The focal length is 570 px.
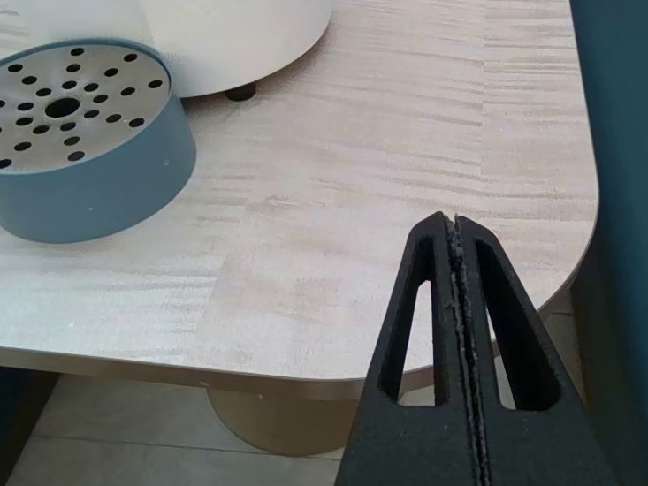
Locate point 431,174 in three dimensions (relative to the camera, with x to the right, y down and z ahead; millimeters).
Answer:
(64, -40, 334)

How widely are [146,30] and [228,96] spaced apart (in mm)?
68

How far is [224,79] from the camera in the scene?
0.374 metres

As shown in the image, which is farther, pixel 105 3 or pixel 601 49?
pixel 601 49

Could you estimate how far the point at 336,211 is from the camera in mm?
321

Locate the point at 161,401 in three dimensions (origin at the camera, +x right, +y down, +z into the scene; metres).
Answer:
(-0.302, 0.298, 1.105)

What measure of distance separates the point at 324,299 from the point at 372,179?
88 millimetres

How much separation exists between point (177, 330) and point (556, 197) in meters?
0.216

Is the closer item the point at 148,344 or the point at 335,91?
the point at 148,344

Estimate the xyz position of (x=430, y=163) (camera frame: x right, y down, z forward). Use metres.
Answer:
(0.064, -0.048, 0.339)

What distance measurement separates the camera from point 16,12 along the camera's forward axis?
1.698ft

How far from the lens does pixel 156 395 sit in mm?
1119

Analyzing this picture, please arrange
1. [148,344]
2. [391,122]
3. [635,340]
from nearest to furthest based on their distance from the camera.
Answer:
[148,344] < [391,122] < [635,340]

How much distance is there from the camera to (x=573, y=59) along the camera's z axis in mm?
401

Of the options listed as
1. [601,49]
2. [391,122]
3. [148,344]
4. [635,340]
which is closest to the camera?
[148,344]

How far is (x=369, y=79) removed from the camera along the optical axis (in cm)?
40.2

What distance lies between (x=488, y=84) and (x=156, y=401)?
0.928 metres

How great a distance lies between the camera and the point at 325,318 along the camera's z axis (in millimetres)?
275

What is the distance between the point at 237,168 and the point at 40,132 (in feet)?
0.334

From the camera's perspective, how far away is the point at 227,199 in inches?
13.21

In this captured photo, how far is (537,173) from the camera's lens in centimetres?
32.8

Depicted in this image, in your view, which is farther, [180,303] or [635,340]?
[635,340]

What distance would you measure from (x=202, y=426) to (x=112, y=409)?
0.180m
